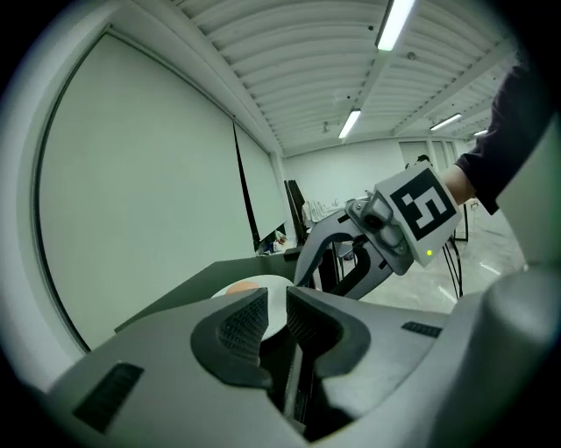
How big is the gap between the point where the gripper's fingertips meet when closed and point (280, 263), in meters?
0.232

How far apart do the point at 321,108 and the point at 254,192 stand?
86.63 inches

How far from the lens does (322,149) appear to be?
12.656ft

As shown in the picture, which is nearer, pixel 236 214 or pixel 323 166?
pixel 236 214

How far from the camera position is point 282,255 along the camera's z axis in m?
0.383

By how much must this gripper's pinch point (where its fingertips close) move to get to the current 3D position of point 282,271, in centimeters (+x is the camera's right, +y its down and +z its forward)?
(0.0, 5.9, 18.8)

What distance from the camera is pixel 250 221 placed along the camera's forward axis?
174.9cm

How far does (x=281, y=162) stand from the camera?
3.768m

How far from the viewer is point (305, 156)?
3.991 metres

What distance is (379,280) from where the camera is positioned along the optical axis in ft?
0.382

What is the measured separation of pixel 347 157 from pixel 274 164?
2433 mm

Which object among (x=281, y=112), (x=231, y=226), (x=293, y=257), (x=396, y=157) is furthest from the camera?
(x=396, y=157)

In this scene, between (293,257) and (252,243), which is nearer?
(293,257)

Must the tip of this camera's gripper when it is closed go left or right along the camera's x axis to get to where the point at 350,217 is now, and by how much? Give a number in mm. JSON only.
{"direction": "right", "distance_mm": 71}

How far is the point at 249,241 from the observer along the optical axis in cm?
160.0

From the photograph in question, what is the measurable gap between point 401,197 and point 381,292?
1.829 metres

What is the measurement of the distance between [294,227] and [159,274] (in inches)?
129.96

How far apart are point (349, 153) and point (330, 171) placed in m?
0.921

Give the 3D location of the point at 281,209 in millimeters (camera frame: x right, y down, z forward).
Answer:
(60, -363, 3351)

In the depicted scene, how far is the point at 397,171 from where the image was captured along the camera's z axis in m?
3.465

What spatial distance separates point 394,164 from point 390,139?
92.3 cm

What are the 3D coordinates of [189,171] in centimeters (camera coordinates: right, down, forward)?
(-64.8, -37.7, 81.7)

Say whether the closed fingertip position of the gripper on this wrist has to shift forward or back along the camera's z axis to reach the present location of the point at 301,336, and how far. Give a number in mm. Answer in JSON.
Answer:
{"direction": "back", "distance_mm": 27}

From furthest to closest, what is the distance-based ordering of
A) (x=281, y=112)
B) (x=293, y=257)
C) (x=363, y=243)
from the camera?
(x=281, y=112), (x=293, y=257), (x=363, y=243)

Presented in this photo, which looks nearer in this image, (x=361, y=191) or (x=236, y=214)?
(x=236, y=214)

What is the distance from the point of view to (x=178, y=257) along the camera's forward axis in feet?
2.078

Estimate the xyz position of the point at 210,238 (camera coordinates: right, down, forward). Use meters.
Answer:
(-0.530, 0.114, 0.954)
